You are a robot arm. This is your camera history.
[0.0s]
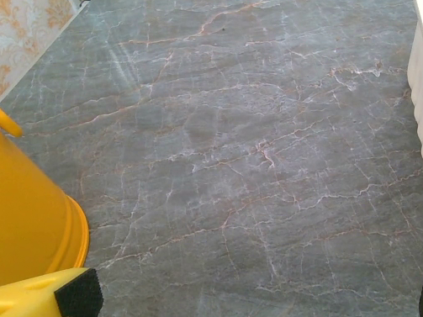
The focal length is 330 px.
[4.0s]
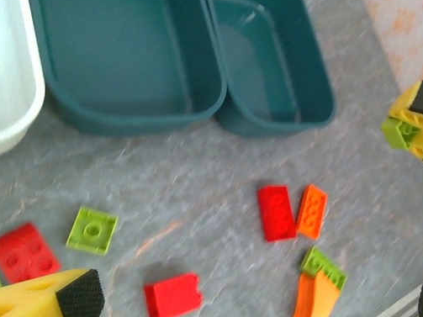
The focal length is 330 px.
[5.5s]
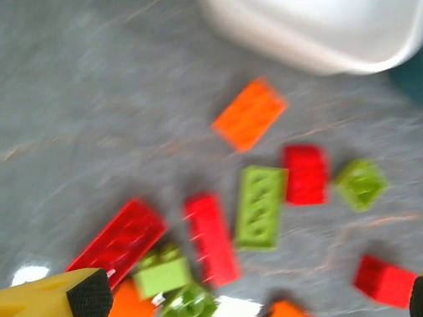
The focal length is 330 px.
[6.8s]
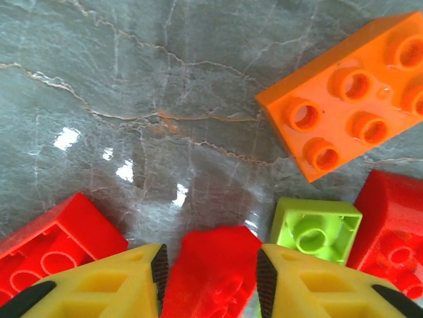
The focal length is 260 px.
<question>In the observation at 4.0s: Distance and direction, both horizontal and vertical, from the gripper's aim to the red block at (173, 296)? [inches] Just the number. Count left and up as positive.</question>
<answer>+3.0, -6.1</answer>
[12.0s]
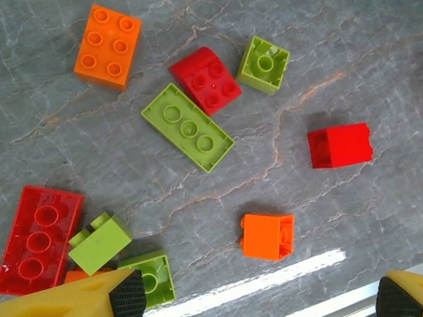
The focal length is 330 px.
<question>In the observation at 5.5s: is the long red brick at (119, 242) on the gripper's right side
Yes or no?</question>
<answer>No</answer>
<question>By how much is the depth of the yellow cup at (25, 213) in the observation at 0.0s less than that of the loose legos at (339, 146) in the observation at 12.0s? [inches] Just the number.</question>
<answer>4.6</answer>
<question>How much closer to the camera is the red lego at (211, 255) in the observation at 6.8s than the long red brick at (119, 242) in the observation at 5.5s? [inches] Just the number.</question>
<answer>4.7</answer>
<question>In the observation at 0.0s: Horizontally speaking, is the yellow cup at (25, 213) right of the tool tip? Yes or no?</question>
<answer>No</answer>
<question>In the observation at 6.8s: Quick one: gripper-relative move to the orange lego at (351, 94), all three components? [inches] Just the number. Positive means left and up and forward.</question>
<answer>-1.6, +2.2, +0.4</answer>
